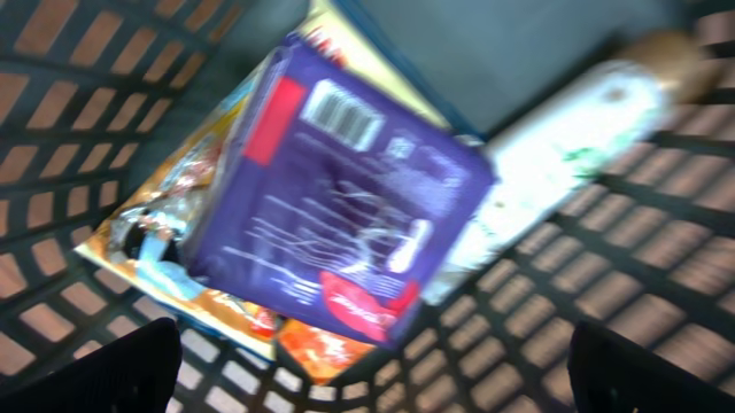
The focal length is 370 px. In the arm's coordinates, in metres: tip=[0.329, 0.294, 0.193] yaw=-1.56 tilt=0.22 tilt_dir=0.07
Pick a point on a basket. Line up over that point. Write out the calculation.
Basket: at (621, 264)
Where the gripper would land: (369, 232)
Gap right in the image ~ 0.128 m
Gap up in the image ~ -0.015 m
Image right, in the arm's axes = (cos(yaw), sin(yaw)) = (cos(-1.56), sin(-1.56)) = (0.011, -1.000)
Image up, in the arm's axes = (-sin(yaw), cos(yaw)) = (1.000, 0.011)
Move = gap right * image right + gap up * image up = 0.128 * (0.011, -1.000) + (-0.015) * (1.000, 0.011) = (-0.014, -0.128) m
Target = tip + move = (0.329, 0.294) + (-0.014, -0.128) = (0.315, 0.166) m
Length of the move = sqrt((-0.014)**2 + (-0.128)**2) = 0.129 m
Lined up to begin with (within 0.02 m)? 0.129 >= 0.02, so no
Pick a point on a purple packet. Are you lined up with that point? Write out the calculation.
Purple packet: at (353, 188)
Where the gripper would land: (369, 232)
Gap right in the image ~ -0.008 m
Gap up in the image ~ 0.022 m
Image right, in the arm's axes = (cos(yaw), sin(yaw)) = (cos(-1.56), sin(-1.56)) = (0.011, -1.000)
Image up, in the arm's axes = (-sin(yaw), cos(yaw)) = (1.000, 0.011)
Move = gap right * image right + gap up * image up = -0.008 * (0.011, -1.000) + 0.022 * (1.000, 0.011) = (0.022, 0.008) m
Target = tip + move = (0.329, 0.294) + (0.022, 0.008) = (0.351, 0.302) m
Length of the move = sqrt(0.022**2 + 0.008**2) = 0.023 m
Lined up (within 0.02 m)? 0.023 >= 0.02, so no
